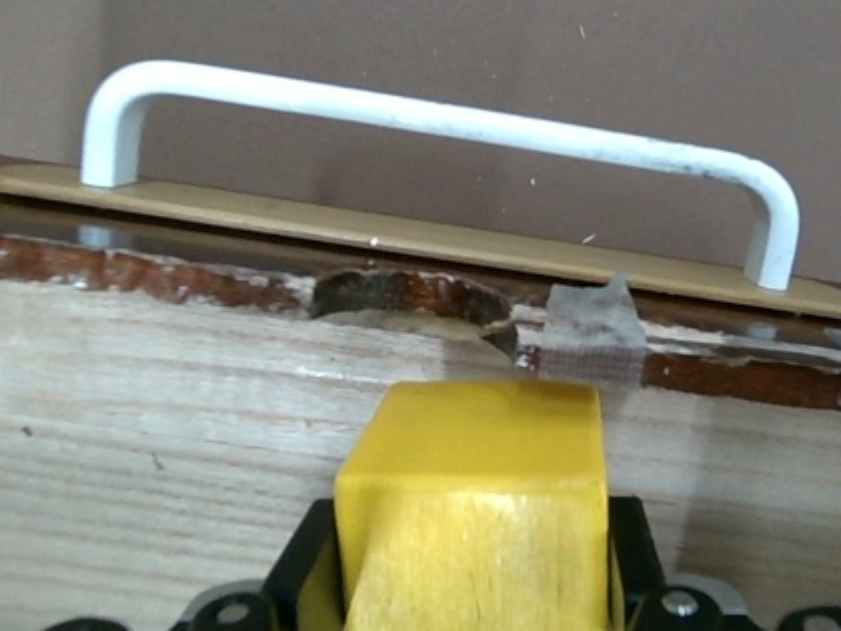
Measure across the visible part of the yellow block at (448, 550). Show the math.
Real size ≈ 4.8 cm
Endpoints: (342, 552), (610, 547)
Size in pixels = √((610 − 342)² + (552 − 547)²) = 268 px
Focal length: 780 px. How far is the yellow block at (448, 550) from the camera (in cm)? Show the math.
Distance from the camera = focal length × real size ÷ size in pixels = 780 × 4.8 ÷ 268 = 14.0 cm
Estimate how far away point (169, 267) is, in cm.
14.2
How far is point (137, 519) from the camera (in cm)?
22.6
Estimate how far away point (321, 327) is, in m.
0.213
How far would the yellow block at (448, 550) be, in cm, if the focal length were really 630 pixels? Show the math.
Distance from the camera = focal length × real size ÷ size in pixels = 630 × 4.8 ÷ 268 = 11.3 cm
